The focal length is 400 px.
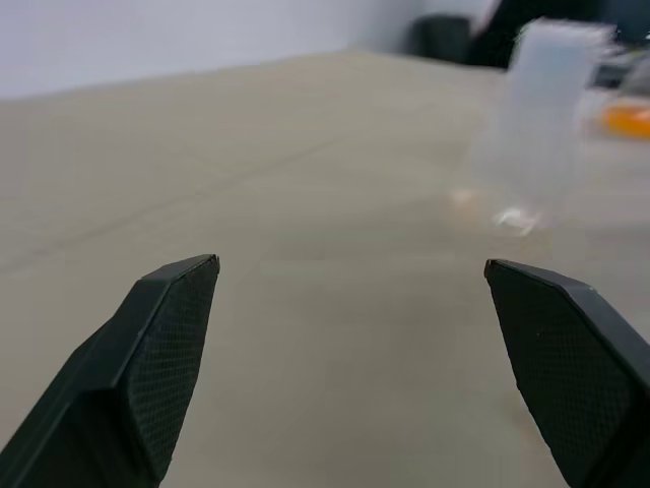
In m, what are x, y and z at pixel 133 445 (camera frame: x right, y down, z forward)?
(-0.030, 0.031, 0.061)

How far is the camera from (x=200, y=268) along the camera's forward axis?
8.8cm

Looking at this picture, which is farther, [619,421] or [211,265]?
[211,265]

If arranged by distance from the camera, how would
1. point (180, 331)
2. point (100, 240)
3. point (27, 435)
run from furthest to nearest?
point (100, 240) → point (180, 331) → point (27, 435)

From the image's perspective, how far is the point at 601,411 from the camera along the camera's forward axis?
63mm

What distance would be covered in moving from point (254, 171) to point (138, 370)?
30.9 cm

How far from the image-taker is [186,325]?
3.07 inches

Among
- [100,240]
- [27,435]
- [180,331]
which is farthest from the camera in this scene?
[100,240]

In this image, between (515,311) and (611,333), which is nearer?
(611,333)

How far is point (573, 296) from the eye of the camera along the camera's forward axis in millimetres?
70

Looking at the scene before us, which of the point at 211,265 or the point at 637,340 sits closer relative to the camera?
the point at 637,340

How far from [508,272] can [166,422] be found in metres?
0.08

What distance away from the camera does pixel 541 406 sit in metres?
0.08

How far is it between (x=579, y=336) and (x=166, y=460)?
0.07 metres

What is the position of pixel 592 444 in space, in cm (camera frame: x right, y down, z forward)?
(4.4, 3.3, 6.4)

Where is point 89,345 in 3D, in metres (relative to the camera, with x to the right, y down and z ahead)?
(-0.037, 0.016, 0.062)

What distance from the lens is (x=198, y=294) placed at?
8.6 cm

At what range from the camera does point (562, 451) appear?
7.1 centimetres

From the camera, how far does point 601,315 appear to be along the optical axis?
0.07m

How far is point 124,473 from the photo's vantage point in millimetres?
62

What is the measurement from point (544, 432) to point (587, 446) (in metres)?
0.01

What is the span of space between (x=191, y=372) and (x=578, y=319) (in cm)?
7.3
